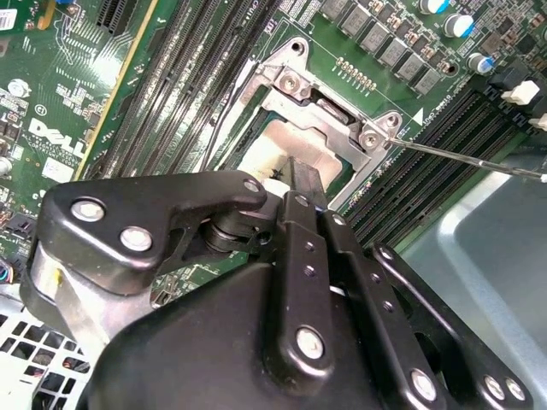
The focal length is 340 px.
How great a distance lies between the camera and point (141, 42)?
115 mm

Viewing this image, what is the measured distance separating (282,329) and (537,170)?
0.162 m

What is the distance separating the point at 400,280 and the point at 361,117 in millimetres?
78

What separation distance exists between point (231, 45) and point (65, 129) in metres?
0.089

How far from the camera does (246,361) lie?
61 mm

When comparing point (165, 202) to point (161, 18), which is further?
point (161, 18)

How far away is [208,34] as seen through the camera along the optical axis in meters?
0.138

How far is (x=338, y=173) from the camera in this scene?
0.171 m

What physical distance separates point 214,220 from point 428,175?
122 mm

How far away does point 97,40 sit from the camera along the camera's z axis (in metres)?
0.140

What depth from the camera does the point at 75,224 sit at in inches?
2.47

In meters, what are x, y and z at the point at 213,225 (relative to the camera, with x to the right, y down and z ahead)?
(-0.018, 0.007, 0.106)

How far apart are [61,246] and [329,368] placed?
0.180 ft

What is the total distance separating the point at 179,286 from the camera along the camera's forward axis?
216 millimetres

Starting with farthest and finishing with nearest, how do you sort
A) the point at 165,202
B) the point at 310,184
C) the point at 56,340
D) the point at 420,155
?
the point at 56,340, the point at 420,155, the point at 310,184, the point at 165,202

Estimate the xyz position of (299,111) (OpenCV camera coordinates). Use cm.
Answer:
(1.2, -4.1, 15.1)

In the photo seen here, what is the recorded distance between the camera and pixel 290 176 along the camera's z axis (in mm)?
140

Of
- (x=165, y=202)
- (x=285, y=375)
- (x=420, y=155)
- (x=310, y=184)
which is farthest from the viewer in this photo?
(x=420, y=155)

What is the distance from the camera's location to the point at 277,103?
14.8cm

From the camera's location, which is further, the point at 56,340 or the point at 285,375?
the point at 56,340

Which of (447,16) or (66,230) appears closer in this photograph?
(66,230)

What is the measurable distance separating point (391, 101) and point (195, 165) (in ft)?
0.323

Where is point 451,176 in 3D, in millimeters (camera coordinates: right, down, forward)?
(93, -14, 175)
